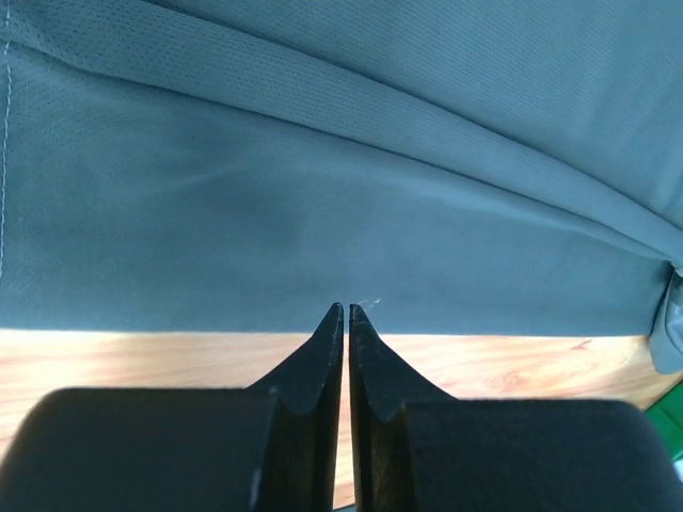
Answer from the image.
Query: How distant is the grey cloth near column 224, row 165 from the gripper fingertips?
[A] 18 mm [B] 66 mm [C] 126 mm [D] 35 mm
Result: [B]
